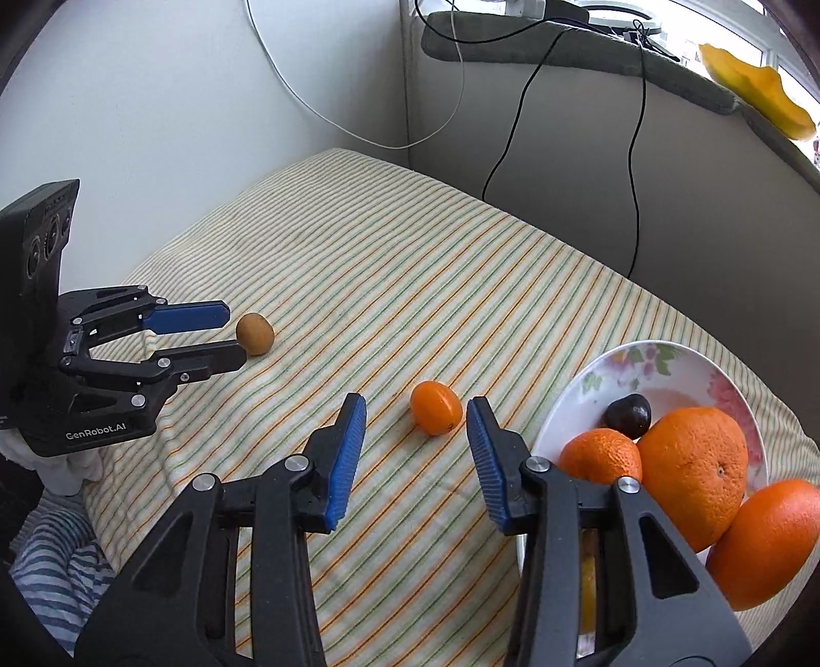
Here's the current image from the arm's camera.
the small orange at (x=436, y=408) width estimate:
0.9 inches
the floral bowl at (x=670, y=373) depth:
5.3 inches
